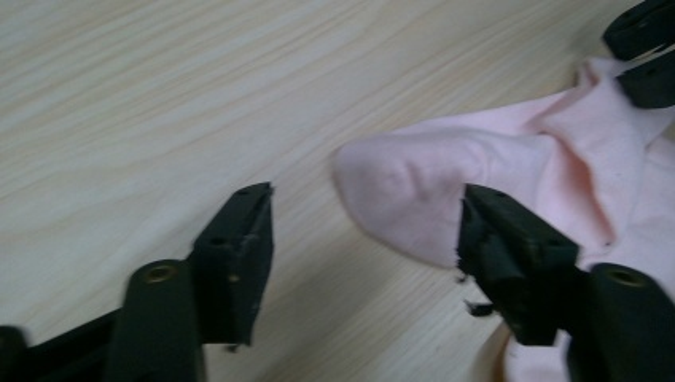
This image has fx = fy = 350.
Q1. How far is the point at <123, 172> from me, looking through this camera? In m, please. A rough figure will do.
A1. The camera is 0.13 meters from the point at <123, 172>.

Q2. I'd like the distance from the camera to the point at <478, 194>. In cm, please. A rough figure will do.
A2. Around 9 centimeters.

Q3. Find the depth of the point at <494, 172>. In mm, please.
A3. Estimated at 138 millimeters.

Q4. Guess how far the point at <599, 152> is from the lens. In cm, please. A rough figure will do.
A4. 15 centimeters.

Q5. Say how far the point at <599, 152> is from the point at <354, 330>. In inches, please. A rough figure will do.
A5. Around 5 inches.

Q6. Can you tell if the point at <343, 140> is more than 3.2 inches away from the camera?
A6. yes

